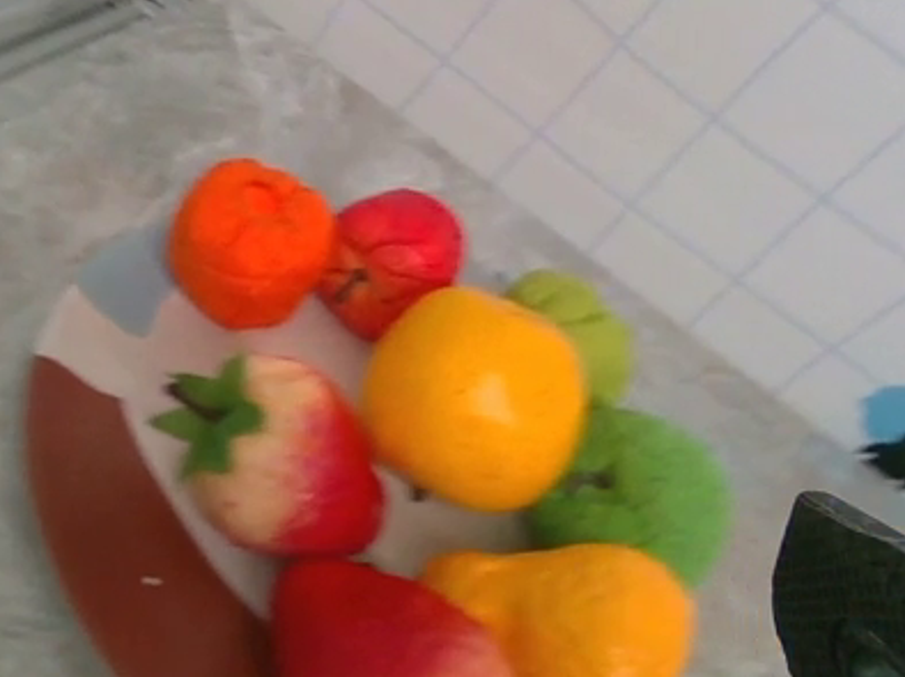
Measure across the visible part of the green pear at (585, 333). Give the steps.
True size ≈ 6.0 cm
Edge pixels: (535, 272), (628, 386)
Size in the image = √((628 - 535)² + (386 - 272)²) = 147 px
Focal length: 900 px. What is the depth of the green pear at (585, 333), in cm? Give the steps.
Depth = focal length · true size / size in the image = 900 · 6.0 / 147 = 36.7 cm
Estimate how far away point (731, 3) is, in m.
0.48
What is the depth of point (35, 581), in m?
0.25
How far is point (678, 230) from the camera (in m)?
0.54
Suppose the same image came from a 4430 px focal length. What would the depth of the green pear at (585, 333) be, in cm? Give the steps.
Depth = focal length · true size / size in the image = 4430 · 6.0 / 147 = 180.8 cm
